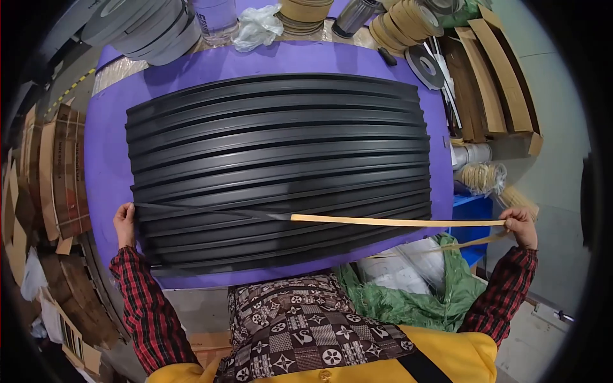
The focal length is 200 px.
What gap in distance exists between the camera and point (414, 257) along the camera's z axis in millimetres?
1015

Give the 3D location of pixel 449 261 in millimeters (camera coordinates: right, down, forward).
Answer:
(820, 318, 778)

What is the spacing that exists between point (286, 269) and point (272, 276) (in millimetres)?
41

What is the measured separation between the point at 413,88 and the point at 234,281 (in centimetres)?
74.2

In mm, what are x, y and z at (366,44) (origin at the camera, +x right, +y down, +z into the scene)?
(209, -471, 418)

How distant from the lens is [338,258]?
49.2cm

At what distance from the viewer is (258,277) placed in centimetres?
45.9

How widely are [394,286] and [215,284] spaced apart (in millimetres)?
986

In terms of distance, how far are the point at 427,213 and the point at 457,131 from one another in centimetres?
117.7

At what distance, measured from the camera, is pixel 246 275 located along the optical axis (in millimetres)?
447

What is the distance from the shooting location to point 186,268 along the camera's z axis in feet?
1.320

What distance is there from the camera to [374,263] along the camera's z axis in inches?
41.73

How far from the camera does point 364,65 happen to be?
417 millimetres

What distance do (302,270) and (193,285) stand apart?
0.946ft

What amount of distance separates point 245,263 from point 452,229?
125.2 cm

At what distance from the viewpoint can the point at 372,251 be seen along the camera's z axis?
1.661ft

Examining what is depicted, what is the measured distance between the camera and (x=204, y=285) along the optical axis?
1.420 ft

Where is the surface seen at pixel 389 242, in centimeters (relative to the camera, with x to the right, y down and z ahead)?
(26.4, 11.6, 50.5)
